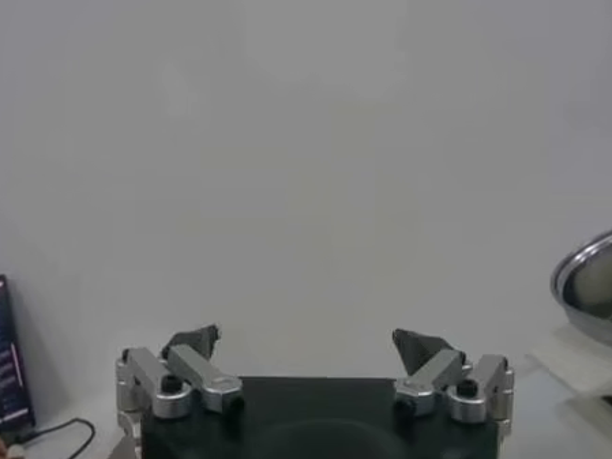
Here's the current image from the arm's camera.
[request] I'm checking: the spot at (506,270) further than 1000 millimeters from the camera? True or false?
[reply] False.
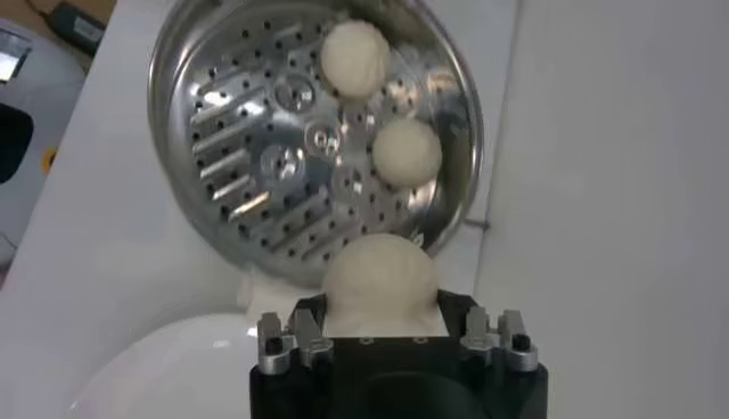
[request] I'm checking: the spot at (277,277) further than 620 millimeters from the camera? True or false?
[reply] False.
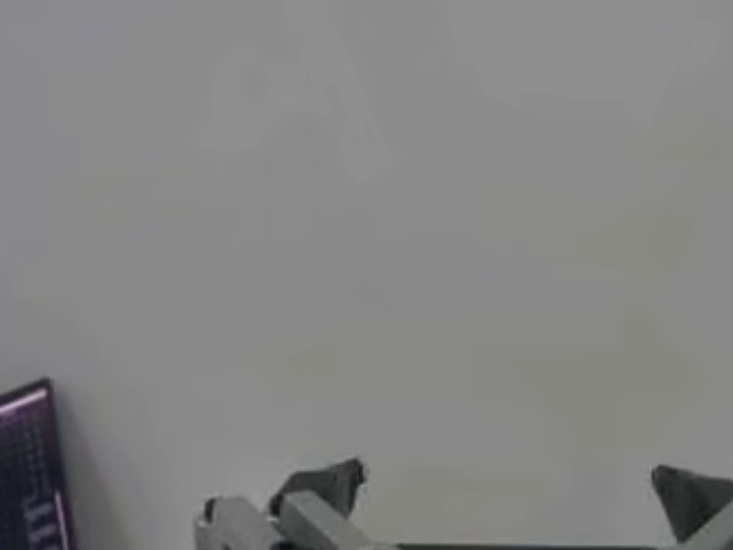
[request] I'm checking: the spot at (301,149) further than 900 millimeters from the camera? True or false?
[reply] False.
